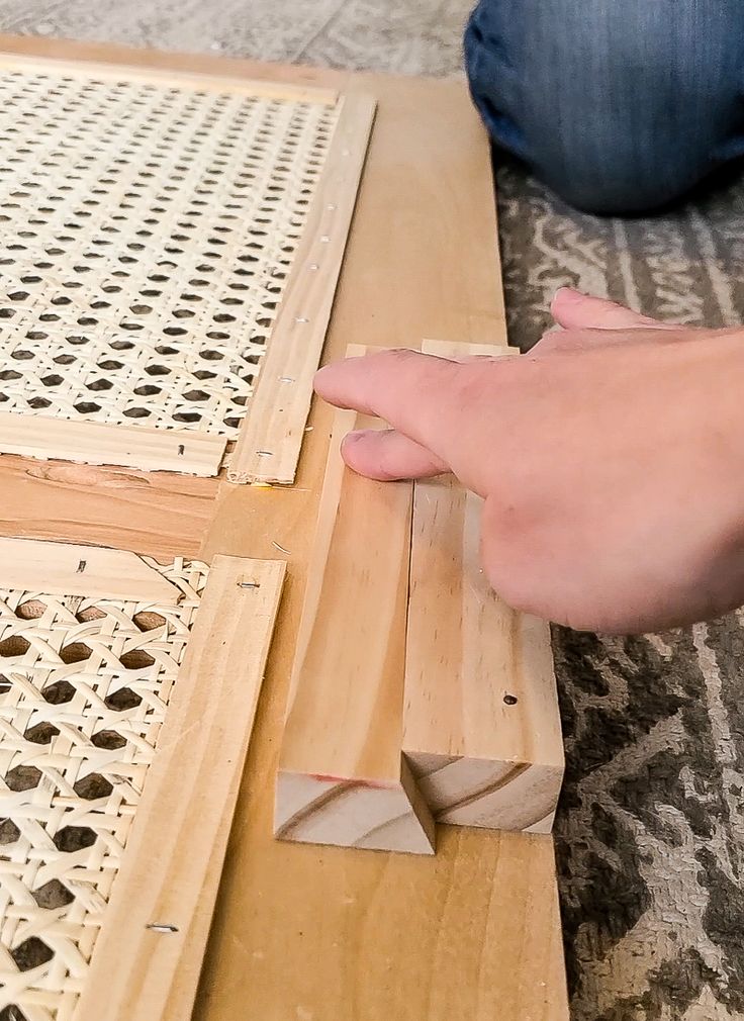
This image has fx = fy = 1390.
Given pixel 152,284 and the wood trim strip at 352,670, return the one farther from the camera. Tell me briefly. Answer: Probably pixel 152,284.
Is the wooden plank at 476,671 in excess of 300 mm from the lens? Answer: Yep.
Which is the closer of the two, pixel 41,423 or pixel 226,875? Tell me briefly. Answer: That would be pixel 226,875.
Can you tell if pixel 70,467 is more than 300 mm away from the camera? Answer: Yep.
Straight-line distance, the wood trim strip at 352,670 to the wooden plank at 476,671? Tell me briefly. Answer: About 41 mm.
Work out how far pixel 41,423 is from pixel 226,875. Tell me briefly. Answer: ~224 mm
